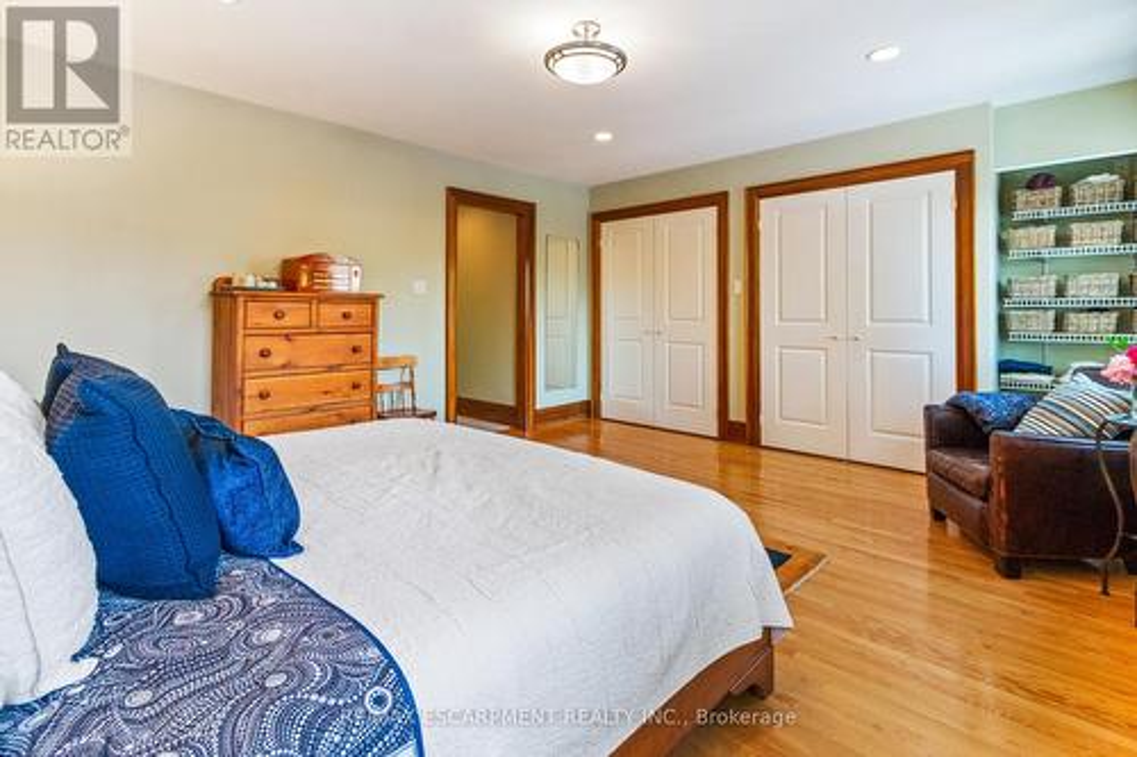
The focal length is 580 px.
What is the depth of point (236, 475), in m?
1.155
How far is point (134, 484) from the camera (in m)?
0.930
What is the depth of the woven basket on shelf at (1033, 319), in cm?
374.8
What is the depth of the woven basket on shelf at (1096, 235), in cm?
352.1
